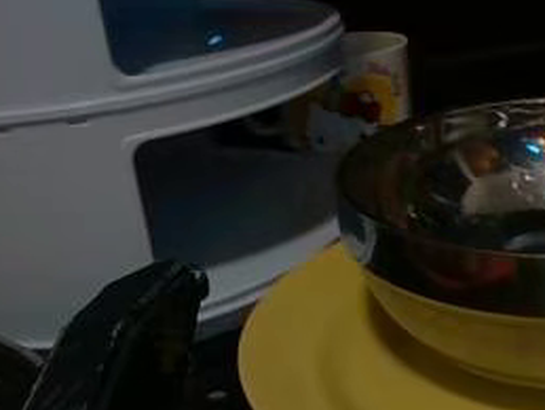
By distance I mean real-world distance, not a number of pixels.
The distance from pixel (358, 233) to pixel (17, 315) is 15.6 centimeters.
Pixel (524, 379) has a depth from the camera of 26.8 centimeters.
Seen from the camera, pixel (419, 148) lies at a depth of 34.8 centimeters.
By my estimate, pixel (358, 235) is 28.9 centimeters from the camera.
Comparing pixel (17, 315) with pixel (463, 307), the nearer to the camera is pixel (463, 307).
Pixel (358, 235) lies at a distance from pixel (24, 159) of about 13.6 centimeters.
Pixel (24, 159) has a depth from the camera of 34.3 centimeters.
